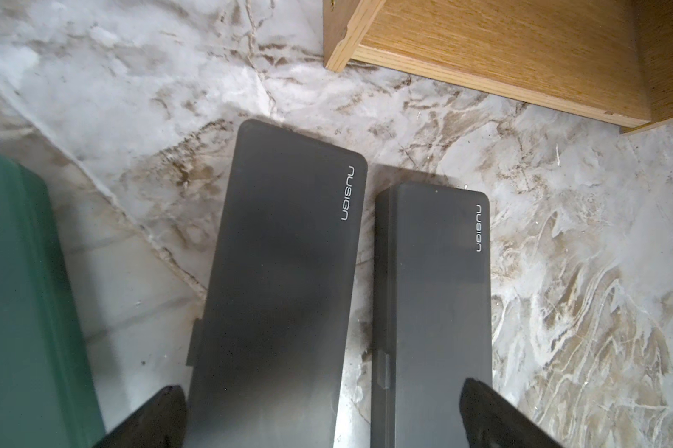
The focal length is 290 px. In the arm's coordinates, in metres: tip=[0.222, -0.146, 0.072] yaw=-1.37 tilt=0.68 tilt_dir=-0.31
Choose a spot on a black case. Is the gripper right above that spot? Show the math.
Black case: pixel (432, 221)
Where the gripper would land: (293, 363)
Offset right in the picture ≈ 0.081 m
Offset up in the picture ≈ 0.065 m
Picture right, in the arm's axes = (cos(yaw), sin(yaw)) = (cos(-1.37), sin(-1.37)) = (0.199, -0.980)
Picture up, in the arm's axes = (-sin(yaw), cos(yaw)) = (0.980, 0.199)
Move = offset right × picture right + offset up × picture up = 0.081 × (0.199, -0.980) + 0.065 × (0.980, 0.199) = (0.080, -0.066) m
Target = tip + move = (0.222, -0.146) + (0.080, -0.066) = (0.302, -0.212) m
Distance to move = √(0.080² + (-0.066)²) = 0.104 m
Lined up (within 0.02 m)? 0.104 ≥ 0.02, so no
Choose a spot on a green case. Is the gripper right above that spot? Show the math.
Green case: pixel (10, 409)
Where the gripper would land: (293, 363)
Offset right in the picture ≈ -0.100 m
Offset up in the picture ≈ -0.003 m
Picture right, in the arm's axes = (cos(yaw), sin(yaw)) = (cos(-1.37), sin(-1.37)) = (0.199, -0.980)
Picture up, in the arm's axes = (-sin(yaw), cos(yaw)) = (0.980, 0.199)
Move = offset right × picture right + offset up × picture up = -0.100 × (0.199, -0.980) + (-0.003) × (0.980, 0.199) = (-0.023, 0.097) m
Target = tip + move = (0.222, -0.146) + (-0.023, 0.097) = (0.199, -0.049) m
Distance to move = √((-0.023)² + 0.097²) = 0.100 m
Lined up (within 0.02 m)? 0.100 ≥ 0.02, so no
